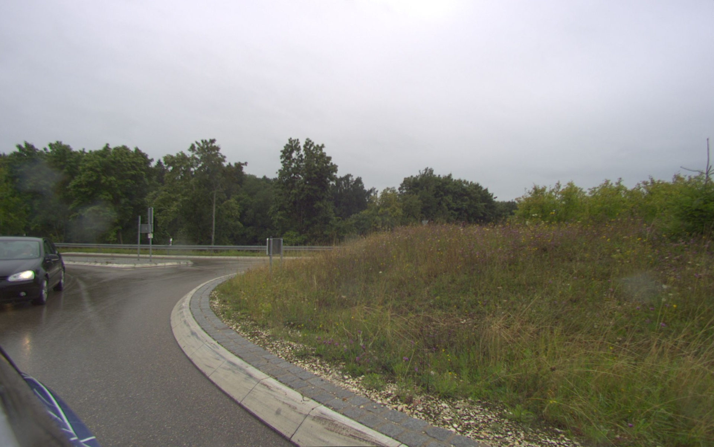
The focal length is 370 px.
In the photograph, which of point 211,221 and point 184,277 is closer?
point 184,277

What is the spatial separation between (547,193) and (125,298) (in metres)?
11.8

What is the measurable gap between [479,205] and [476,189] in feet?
22.5

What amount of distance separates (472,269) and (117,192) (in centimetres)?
4546

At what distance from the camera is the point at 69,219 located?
45812 mm

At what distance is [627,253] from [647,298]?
1691 millimetres

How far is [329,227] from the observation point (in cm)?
4386

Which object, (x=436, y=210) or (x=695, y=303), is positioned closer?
(x=695, y=303)

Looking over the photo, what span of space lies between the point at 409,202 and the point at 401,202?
2.22 m

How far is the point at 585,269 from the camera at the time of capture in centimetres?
562

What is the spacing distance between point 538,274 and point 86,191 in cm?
4678

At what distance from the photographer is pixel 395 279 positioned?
23.8 feet

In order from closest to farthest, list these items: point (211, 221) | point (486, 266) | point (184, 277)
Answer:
point (486, 266), point (184, 277), point (211, 221)

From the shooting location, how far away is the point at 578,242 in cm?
660

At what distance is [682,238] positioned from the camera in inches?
241

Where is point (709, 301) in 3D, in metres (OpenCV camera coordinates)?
(3.88, 0.84, 4.03)

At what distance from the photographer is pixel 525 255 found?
6.32m

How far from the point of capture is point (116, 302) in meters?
8.36

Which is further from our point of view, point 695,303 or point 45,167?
point 45,167

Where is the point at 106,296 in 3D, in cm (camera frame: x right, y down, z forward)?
(-606, 177, 917)

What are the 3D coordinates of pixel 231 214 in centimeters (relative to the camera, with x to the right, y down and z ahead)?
(-1567, -97, 4825)

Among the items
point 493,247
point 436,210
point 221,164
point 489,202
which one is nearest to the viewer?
point 493,247

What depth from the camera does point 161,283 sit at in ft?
38.6
